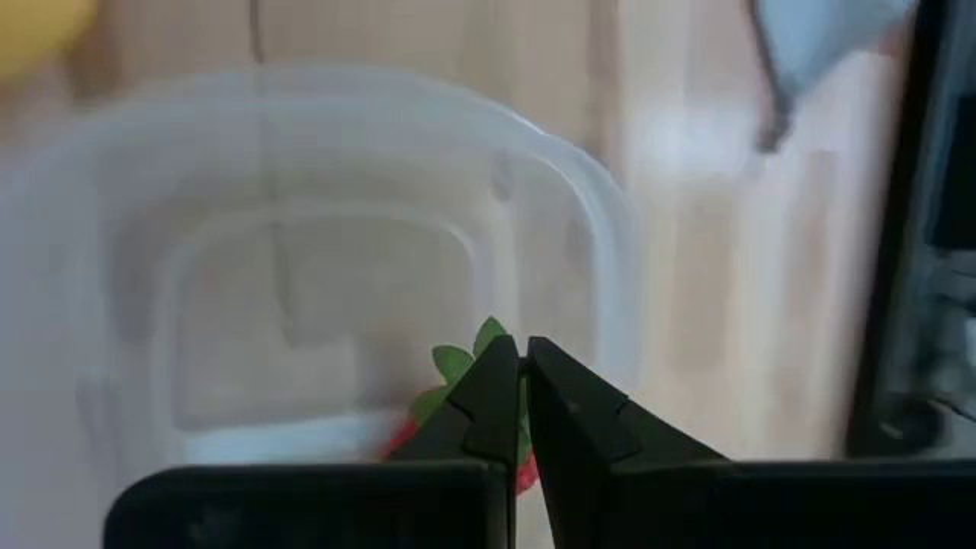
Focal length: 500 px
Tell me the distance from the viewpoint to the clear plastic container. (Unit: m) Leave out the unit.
0.155
